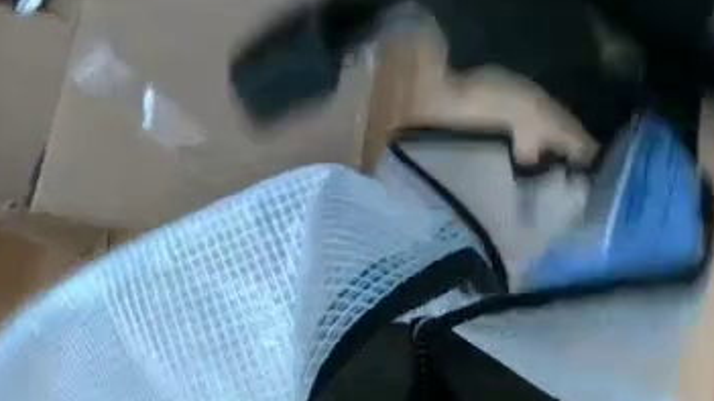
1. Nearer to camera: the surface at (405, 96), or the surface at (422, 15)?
the surface at (422, 15)
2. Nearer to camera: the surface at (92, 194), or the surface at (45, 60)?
the surface at (92, 194)
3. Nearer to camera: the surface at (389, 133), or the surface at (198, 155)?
the surface at (198, 155)
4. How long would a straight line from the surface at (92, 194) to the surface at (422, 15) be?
17.5 cm
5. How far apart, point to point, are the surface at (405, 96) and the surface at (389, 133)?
2.5 cm
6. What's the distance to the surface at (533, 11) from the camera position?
15.3 cm
